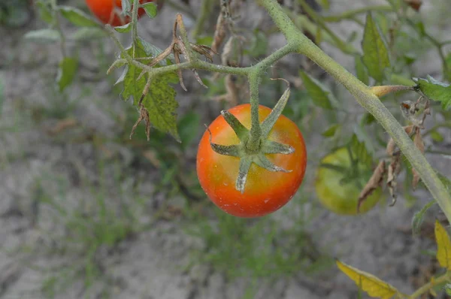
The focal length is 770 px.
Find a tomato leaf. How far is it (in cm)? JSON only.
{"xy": [155, 95], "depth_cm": 45.6}
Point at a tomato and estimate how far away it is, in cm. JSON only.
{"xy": [258, 177], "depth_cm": 41.9}
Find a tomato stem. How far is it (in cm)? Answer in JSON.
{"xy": [254, 113], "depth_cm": 39.6}
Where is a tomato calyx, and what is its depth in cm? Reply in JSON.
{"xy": [254, 147], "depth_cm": 41.4}
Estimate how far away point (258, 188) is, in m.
0.419
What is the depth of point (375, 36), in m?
0.489
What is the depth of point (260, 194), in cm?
41.9
